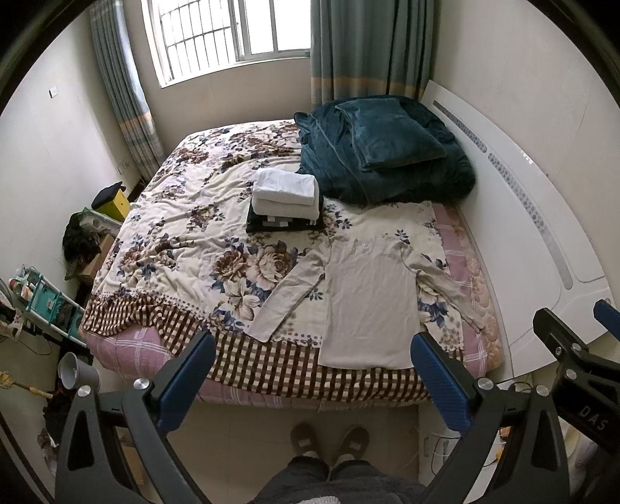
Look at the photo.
**For my depth test, please say which of the spot at (118, 168) and the pillow is the farther object.**
The spot at (118, 168)

